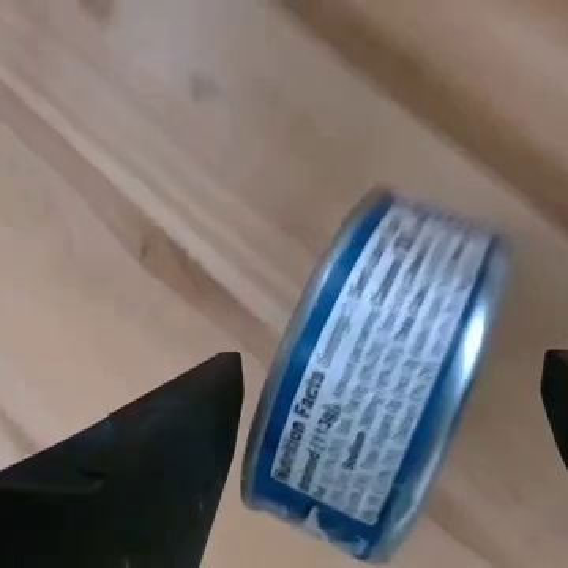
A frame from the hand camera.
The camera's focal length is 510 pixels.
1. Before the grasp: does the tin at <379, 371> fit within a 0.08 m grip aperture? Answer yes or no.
yes
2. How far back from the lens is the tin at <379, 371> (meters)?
about 0.094 m
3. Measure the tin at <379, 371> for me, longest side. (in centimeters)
about 7.2 cm
